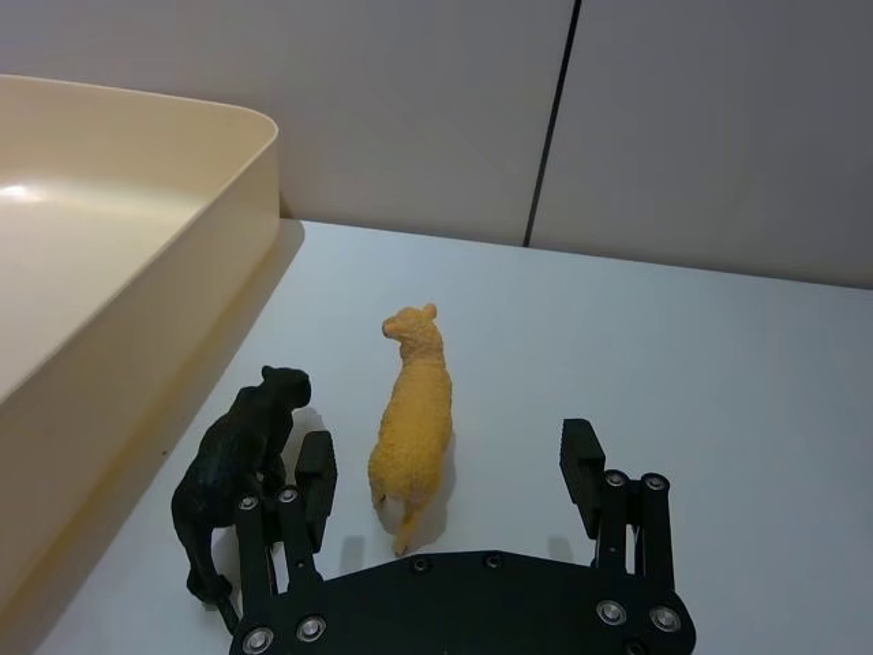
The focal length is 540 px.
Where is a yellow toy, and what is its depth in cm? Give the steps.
Pixel: (412, 410)
Edge pixels: (379, 426), (451, 434)
Apparent size = sqrt((451 - 379)**2 + (434 - 426)**2) = 72 px
Physical size ~ 2.8 cm
Distance = focal length * physical size / apparent size = 540 * 2.8 / 72 = 21.0 cm
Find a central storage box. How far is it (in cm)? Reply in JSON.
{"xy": [164, 367], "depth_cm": 24.2}
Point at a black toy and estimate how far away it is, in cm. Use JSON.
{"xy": [233, 471], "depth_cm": 18.6}
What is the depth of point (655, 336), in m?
0.34
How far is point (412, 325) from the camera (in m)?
0.23
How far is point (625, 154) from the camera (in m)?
0.35
